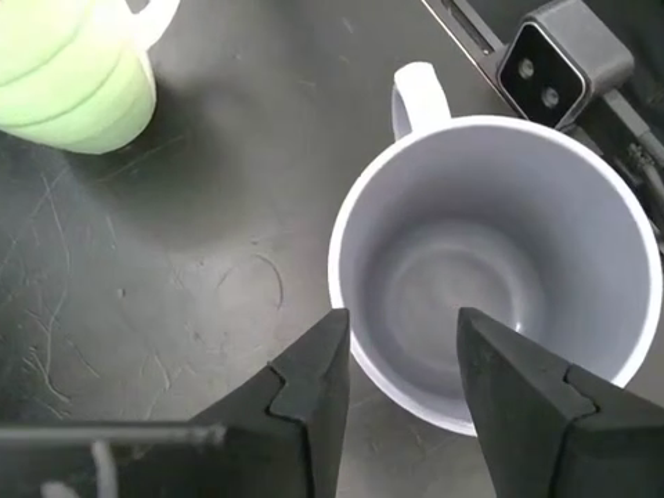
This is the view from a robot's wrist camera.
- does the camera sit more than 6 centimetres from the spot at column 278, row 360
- Yes
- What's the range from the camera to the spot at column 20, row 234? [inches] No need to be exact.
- 9 inches
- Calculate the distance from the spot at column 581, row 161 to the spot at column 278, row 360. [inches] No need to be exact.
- 4 inches
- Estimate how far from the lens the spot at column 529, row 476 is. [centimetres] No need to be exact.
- 7 centimetres
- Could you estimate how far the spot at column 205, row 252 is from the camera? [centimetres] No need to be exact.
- 22 centimetres
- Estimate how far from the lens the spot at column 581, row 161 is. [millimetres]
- 117 millimetres
